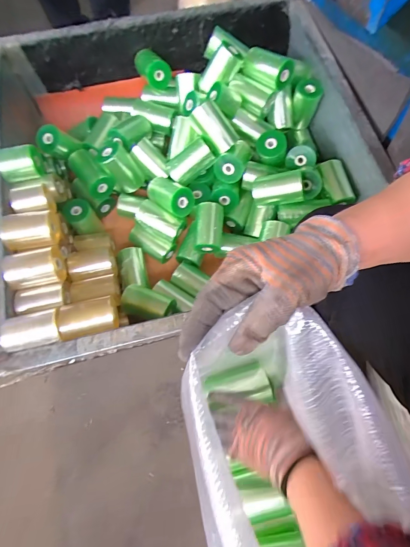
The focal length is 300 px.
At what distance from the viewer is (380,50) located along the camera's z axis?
63.8 centimetres

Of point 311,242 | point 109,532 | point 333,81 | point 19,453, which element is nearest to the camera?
point 311,242

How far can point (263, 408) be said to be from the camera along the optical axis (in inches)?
15.42

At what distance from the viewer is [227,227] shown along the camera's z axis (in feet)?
2.579

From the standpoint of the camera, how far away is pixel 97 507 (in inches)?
22.12

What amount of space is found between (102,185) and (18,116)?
322mm

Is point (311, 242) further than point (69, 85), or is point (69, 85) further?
point (69, 85)

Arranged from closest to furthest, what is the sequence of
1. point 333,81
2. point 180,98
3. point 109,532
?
point 109,532 → point 333,81 → point 180,98

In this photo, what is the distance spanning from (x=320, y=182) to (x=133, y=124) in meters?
0.483

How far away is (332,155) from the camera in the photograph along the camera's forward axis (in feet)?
2.451

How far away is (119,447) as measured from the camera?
593 mm

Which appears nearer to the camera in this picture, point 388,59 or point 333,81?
point 388,59

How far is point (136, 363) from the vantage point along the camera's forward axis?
65.8 cm

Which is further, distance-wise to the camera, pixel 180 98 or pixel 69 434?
pixel 180 98

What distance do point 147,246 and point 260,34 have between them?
0.666m

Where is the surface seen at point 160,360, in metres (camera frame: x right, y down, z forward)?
(-0.100, 0.193, 0.666)

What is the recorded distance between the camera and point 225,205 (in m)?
0.714

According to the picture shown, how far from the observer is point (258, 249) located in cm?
21.2

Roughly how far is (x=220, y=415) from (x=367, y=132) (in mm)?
650

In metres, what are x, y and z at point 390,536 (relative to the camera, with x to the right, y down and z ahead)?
(0.132, 0.188, 0.213)

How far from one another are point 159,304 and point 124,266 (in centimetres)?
14.8

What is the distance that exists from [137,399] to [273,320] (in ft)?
1.715

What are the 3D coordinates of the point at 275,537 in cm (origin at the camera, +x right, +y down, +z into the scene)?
(9.8, 36.7, 41.5)
